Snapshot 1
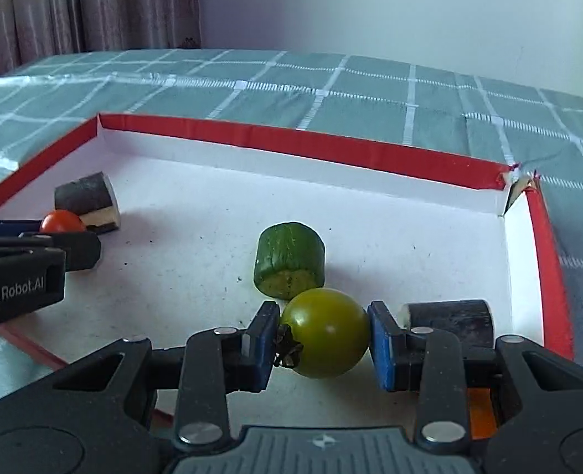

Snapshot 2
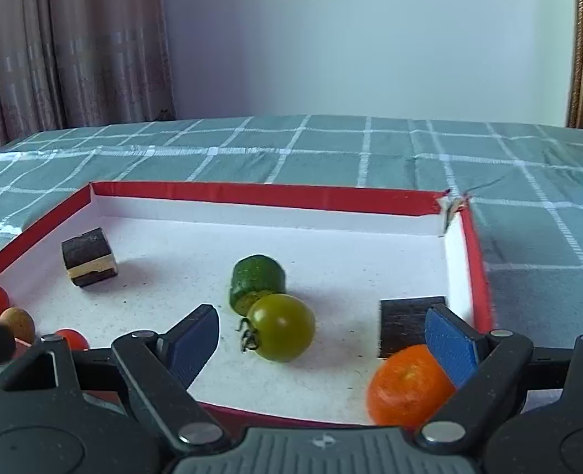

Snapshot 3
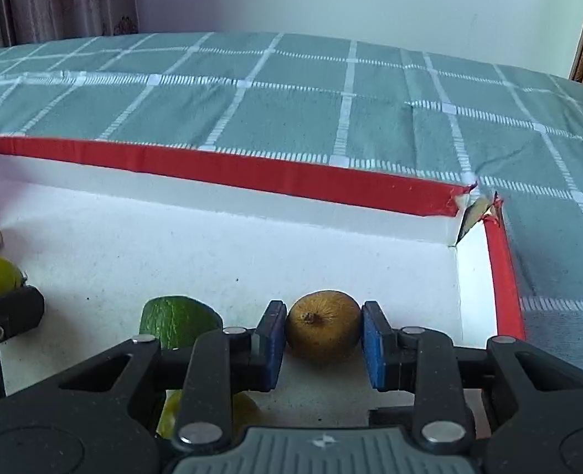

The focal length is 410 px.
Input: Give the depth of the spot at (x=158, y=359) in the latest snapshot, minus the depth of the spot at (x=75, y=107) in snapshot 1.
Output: -31.9 centimeters
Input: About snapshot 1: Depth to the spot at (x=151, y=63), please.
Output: approximately 52.7 centimeters
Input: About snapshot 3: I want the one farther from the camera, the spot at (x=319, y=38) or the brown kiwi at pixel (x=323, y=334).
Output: the spot at (x=319, y=38)
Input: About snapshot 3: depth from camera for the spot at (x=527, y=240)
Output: approximately 21.6 centimeters
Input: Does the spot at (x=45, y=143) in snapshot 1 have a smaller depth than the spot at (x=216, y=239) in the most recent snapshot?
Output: no
